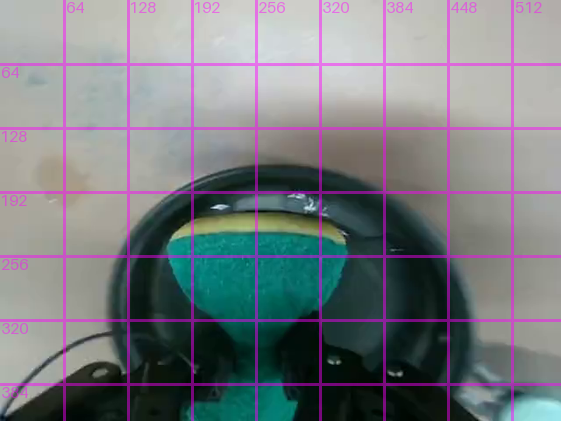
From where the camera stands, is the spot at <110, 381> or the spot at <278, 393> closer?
The spot at <110, 381>
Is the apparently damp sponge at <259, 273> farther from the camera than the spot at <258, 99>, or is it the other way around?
The spot at <258, 99>
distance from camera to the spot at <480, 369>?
0.149 m
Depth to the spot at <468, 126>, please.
0.137 m
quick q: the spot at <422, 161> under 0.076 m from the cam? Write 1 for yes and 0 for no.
0
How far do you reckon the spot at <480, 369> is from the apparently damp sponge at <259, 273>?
0.110 m
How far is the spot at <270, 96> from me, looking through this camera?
0.145 m
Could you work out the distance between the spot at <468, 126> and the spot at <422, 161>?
0.022 m
